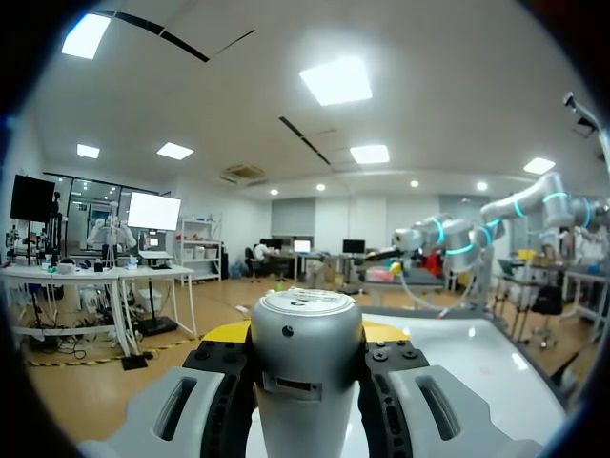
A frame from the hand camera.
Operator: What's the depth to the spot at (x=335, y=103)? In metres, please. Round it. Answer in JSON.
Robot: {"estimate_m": 1.98}
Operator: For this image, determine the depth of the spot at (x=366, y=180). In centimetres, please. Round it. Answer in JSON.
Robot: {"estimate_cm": 433}
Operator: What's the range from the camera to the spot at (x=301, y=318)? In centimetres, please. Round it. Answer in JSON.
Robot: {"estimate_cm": 8}
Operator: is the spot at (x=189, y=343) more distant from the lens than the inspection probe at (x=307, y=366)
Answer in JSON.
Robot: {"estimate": true}
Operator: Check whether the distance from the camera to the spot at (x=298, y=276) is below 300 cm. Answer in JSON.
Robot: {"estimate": false}
